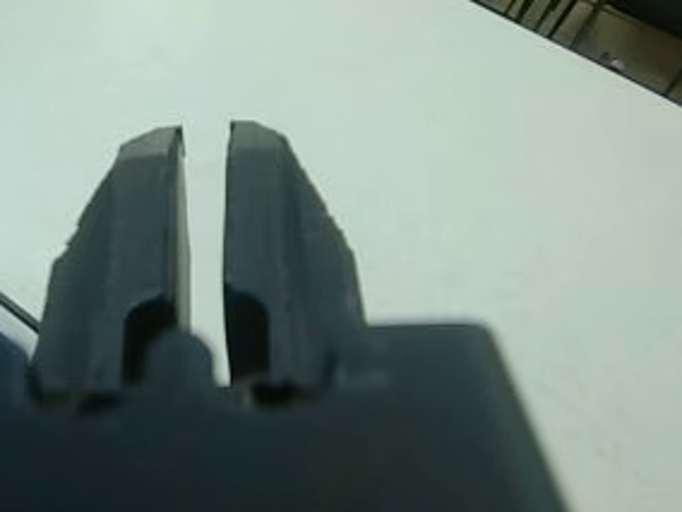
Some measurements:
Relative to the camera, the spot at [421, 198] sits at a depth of 39.1 cm.
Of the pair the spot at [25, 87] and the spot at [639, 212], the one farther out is the spot at [639, 212].
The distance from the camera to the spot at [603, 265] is 41.1 cm.
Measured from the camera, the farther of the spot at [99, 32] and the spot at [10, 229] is the spot at [99, 32].
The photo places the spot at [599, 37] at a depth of 271.1 cm.
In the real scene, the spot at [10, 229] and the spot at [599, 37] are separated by 277.5 cm, point to point.
